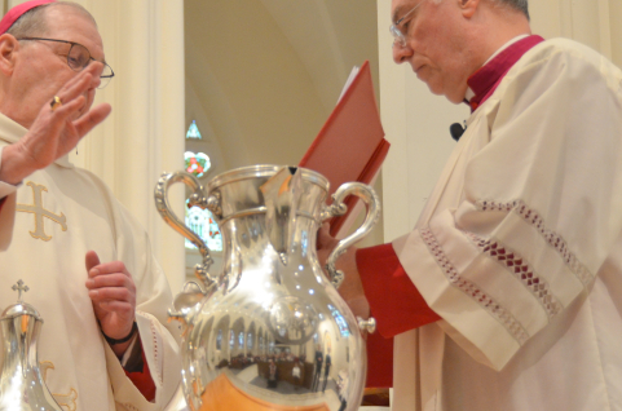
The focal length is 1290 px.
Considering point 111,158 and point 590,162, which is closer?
point 590,162

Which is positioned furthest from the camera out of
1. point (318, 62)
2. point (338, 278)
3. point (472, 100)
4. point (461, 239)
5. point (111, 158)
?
point (318, 62)

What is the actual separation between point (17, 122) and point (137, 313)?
63 centimetres

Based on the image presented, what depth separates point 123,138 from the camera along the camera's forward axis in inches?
248

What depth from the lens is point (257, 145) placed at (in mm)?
14346

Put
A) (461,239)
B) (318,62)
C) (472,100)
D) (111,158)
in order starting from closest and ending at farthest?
1. (461,239)
2. (472,100)
3. (111,158)
4. (318,62)

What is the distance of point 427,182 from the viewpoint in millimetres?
4874

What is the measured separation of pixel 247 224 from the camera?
216 centimetres

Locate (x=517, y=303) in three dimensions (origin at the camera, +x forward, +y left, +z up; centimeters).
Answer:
(260, -41, -19)

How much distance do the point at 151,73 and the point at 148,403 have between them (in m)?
3.47

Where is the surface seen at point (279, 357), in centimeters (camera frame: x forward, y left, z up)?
(197, 5, -23)

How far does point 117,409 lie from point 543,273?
48.2 inches

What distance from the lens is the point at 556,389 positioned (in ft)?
8.73

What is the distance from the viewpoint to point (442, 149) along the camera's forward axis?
16.0 feet

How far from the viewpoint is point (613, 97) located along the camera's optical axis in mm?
2840

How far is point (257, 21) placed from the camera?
46.0 ft

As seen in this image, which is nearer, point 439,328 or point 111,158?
point 439,328

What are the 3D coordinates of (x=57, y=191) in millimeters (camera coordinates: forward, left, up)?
(3450, 686, 37)

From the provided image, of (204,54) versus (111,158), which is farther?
(204,54)

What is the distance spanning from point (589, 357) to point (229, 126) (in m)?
12.1

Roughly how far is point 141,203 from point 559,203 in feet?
12.1

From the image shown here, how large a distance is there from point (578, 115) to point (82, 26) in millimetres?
1413

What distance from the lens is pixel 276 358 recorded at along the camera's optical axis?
1966 mm
